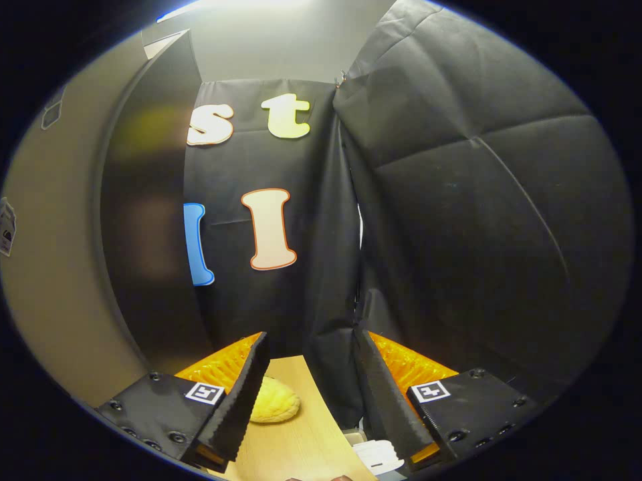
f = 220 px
Operator: please estimate depth for the spot at pixel (290,223)
(A) 758 millimetres (B) 1974 millimetres (C) 1223 millimetres
Robot: (A) 758 millimetres
Operator: Quick one: depth of the spot at pixel (334,312)?
(A) 481 millimetres (B) 800 millimetres (C) 289 millimetres
Robot: (B) 800 millimetres
Operator: The spot at pixel (420,105) and the spot at pixel (429,314): distance?
(A) 1235 millimetres (B) 324 millimetres (C) 790 millimetres (D) 506 millimetres
Robot: (D) 506 millimetres
Operator: I need to know which of the spot at pixel (420,105) and the spot at pixel (429,314) is farther from the camera.
(A) the spot at pixel (429,314) (B) the spot at pixel (420,105)
Robot: (A) the spot at pixel (429,314)
